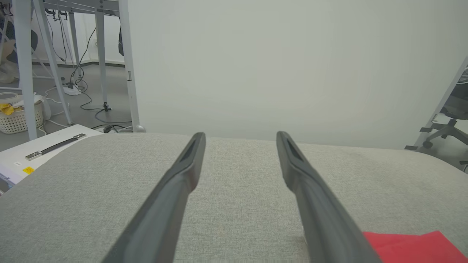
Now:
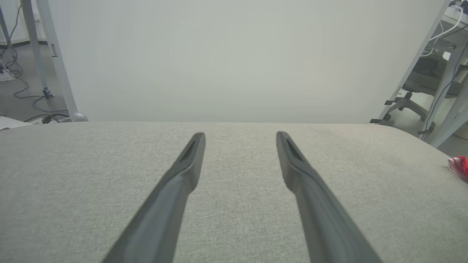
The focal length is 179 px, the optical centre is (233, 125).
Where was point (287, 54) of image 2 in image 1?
[319, 82]
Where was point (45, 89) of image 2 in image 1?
[105, 103]
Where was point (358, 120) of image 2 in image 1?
[392, 146]
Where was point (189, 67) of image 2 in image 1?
[232, 92]
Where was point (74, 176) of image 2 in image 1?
[157, 172]
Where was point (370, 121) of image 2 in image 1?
[405, 147]
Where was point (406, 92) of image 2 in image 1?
[450, 118]
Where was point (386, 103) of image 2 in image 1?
[421, 130]
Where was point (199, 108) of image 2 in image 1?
[237, 126]
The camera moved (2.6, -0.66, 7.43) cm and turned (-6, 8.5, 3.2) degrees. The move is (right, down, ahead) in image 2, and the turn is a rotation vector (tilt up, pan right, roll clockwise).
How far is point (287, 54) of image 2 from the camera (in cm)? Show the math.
Same point in image 1: (319, 82)
Lens distortion: small
With the camera's turn undone = (319, 82) rotated by (6, -8.5, -3.2) degrees = (287, 61)
Shift in y = 61 - 54 = 7 px, too small to triangulate
Estimated depth: about 53.5 cm
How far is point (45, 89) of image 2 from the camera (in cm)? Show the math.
Same point in image 1: (105, 103)
Lens distortion: too large to triangulate
Estimated depth: about 102.6 cm
